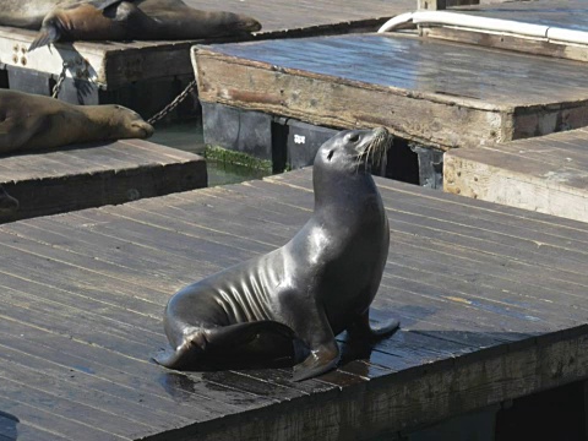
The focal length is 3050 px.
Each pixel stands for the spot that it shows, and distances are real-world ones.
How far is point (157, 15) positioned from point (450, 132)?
18.1 feet

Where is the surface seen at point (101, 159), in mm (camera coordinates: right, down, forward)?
(-896, -282, 14145)

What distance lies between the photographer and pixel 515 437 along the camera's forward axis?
955 cm

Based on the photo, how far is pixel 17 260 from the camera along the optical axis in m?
10.2

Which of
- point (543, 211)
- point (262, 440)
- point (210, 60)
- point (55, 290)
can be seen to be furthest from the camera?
point (210, 60)

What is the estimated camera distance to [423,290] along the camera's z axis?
9.39 metres

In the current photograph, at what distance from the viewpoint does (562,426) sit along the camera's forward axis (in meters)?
9.49

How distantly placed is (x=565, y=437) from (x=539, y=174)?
2654mm

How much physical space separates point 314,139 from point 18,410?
351 inches

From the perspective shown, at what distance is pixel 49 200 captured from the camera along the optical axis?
1338 centimetres

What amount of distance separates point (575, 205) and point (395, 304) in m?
2.68

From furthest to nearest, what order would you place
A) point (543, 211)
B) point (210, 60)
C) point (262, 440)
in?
point (210, 60)
point (543, 211)
point (262, 440)

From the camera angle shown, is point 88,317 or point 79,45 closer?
point 88,317

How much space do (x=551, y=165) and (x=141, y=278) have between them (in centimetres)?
301

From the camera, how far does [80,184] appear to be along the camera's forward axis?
13.5 m

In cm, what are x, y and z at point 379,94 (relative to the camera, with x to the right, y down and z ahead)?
(42, -62, 1515)

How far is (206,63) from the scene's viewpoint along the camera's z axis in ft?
56.8

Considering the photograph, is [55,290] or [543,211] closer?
[55,290]

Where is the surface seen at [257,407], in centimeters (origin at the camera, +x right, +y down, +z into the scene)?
(-9, 46, 748)

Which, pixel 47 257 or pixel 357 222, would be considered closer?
pixel 357 222

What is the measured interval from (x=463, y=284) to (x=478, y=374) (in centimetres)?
117

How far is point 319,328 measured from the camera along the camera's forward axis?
7741 mm

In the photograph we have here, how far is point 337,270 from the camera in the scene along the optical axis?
7.71 meters
